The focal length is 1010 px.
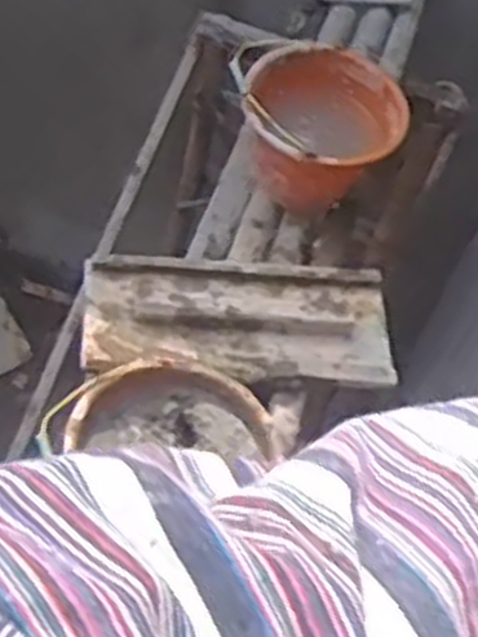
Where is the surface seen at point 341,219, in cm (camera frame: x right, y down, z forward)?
(20.0, -19.9, 202.5)

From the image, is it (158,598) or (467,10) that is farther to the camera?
(467,10)

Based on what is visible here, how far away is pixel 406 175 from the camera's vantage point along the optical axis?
2.476 metres

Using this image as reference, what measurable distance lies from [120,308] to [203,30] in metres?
0.880

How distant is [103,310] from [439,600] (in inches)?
59.30

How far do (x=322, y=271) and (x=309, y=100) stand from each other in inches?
12.11

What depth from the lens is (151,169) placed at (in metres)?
2.285

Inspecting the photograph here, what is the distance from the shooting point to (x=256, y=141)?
1882 mm

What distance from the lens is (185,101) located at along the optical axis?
2.290m

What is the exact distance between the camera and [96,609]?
20.0 centimetres

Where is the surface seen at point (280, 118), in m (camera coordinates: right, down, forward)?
(0.074, -0.358, 1.799)

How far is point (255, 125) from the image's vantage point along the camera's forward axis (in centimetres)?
182.3

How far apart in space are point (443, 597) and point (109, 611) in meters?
0.086

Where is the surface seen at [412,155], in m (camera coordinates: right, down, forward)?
(0.396, -0.378, 2.358)

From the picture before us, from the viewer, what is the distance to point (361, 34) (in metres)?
2.164

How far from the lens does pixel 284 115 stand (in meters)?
1.797

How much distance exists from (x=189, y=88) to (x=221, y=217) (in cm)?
57.9

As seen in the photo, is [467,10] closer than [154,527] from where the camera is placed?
No

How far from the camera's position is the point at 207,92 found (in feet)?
7.827

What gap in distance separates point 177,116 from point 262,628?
208.2 cm
